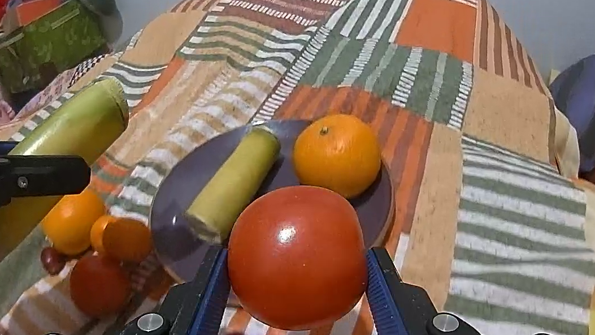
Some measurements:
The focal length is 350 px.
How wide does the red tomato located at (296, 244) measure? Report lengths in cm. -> My estimate is 4.4 centimeters.
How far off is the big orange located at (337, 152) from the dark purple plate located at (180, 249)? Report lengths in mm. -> 134 millimeters
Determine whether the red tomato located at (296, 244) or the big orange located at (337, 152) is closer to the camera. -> The red tomato, I think.
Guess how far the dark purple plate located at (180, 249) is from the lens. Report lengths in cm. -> It's roughly 24.3 centimeters from the lens.
